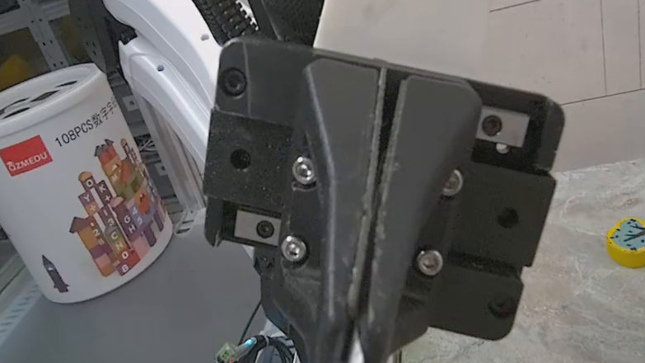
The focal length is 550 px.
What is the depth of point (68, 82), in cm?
68.8
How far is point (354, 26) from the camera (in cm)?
15.6
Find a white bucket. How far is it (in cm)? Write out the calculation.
Position in the image: (46, 145)
Edges: (16, 86), (108, 290)
Size in the image = sqrt((108 - 16)^2 + (290 - 86)^2) = 224 px
True size: about 26.3 cm
Depth = focal length * true size / size in the image = 550 * 26.3 / 224 = 64.6 cm
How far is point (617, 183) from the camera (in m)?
0.578
